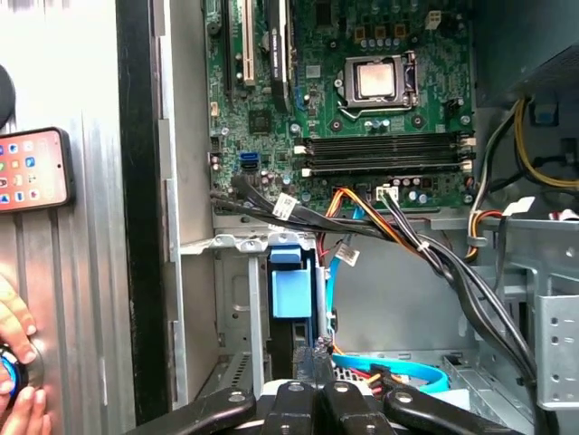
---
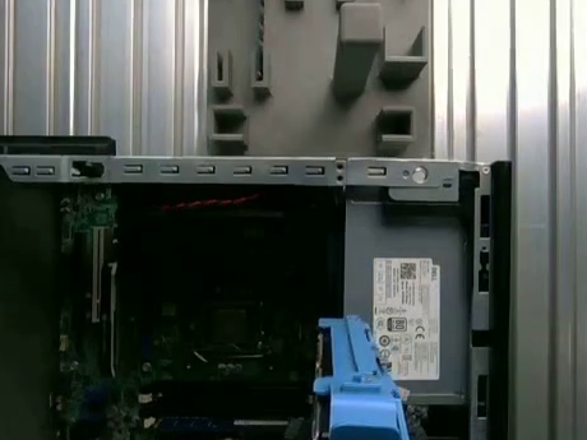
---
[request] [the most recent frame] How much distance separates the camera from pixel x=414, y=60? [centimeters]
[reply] 43.3
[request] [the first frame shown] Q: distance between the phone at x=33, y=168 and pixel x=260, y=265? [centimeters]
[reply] 29.5
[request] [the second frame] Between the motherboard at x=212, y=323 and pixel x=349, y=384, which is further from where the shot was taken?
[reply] motherboard at x=212, y=323
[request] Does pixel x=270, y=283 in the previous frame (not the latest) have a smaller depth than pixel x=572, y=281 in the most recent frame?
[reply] yes
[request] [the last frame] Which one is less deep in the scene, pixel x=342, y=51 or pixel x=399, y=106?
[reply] pixel x=342, y=51
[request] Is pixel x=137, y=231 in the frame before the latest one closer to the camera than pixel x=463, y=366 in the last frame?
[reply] yes
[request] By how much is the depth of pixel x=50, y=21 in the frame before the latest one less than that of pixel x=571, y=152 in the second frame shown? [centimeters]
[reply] 10.1
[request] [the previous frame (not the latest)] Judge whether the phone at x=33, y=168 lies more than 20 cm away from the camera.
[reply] yes
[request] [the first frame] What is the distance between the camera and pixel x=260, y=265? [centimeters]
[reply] 20.6
